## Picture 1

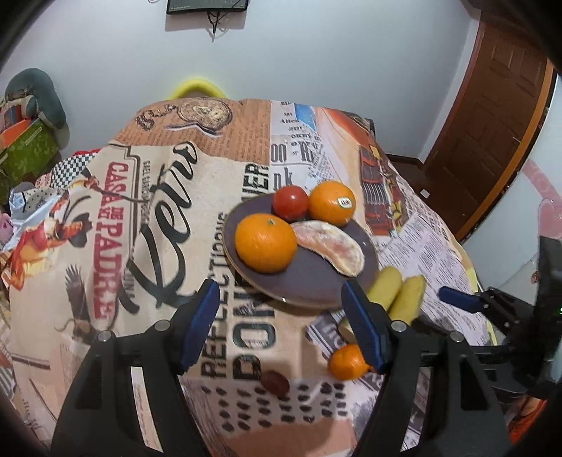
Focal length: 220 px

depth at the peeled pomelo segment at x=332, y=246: 25.6 centimeters
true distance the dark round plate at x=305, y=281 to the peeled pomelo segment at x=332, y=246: 5.9 centimeters
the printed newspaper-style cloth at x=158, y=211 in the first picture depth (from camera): 23.3 centimeters
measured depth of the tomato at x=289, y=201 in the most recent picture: 27.7 centimeters
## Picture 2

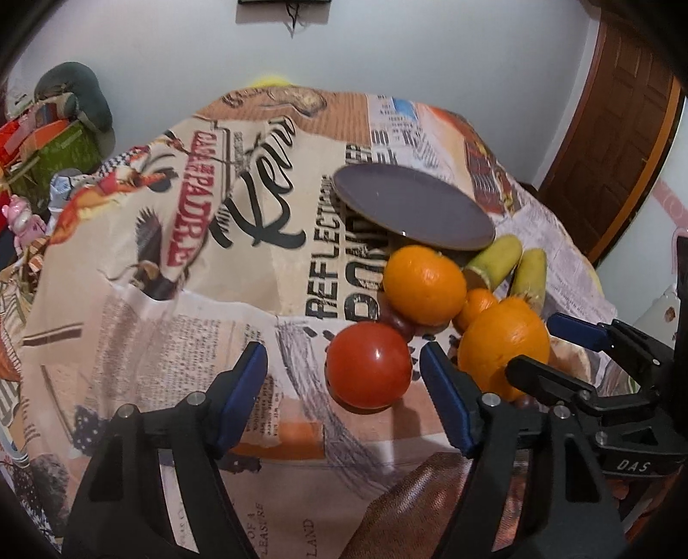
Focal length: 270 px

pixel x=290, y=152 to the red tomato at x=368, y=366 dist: 30.9 centimeters
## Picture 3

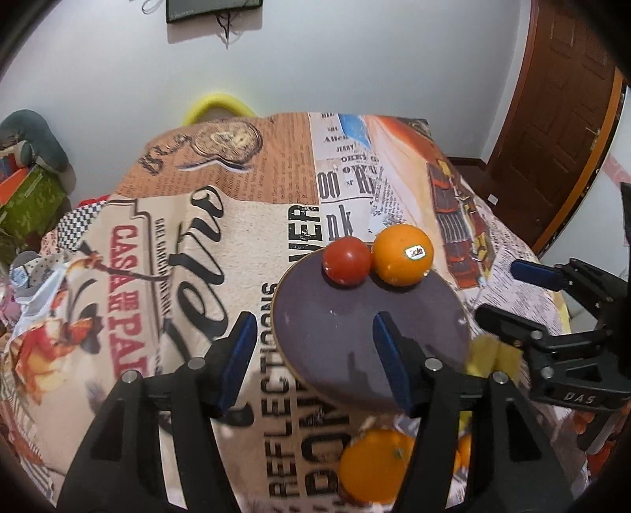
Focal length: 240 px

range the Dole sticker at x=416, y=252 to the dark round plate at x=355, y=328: 9.3 centimeters
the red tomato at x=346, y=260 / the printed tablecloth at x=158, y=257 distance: 21.3 centimeters
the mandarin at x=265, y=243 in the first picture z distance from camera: 20.1 centimeters
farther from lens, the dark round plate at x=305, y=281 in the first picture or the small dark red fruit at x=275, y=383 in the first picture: the dark round plate
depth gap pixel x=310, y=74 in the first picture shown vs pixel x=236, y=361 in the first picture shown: 89.2 centimeters
